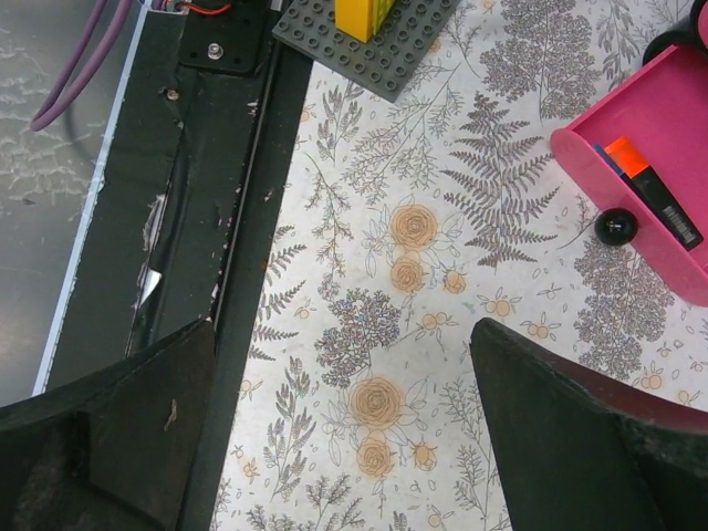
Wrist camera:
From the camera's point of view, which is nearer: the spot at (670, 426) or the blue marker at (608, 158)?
The spot at (670, 426)
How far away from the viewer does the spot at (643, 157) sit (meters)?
0.406m
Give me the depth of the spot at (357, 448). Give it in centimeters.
37.2cm
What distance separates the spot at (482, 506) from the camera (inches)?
14.4in
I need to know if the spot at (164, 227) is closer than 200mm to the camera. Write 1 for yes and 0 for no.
0
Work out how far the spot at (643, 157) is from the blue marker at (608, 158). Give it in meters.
0.049m
